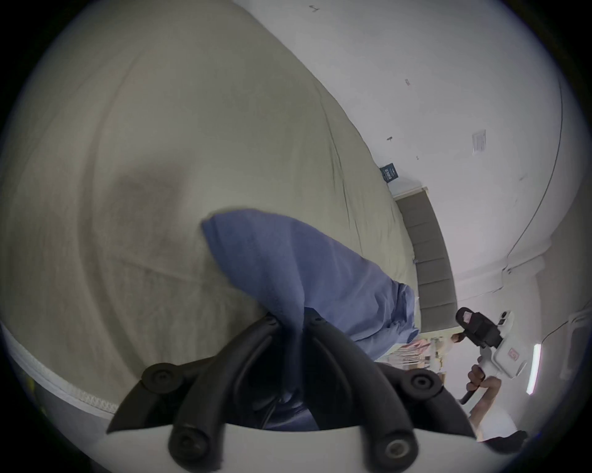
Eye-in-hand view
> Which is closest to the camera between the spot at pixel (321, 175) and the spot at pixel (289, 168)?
The spot at pixel (289, 168).
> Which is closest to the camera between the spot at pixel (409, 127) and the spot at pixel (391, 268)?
The spot at pixel (391, 268).
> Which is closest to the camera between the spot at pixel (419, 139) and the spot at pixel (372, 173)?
The spot at pixel (372, 173).
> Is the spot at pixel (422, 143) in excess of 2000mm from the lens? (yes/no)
No.
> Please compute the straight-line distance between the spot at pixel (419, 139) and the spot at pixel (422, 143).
About 45mm.
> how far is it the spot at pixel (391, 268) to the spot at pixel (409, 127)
About 1013mm.
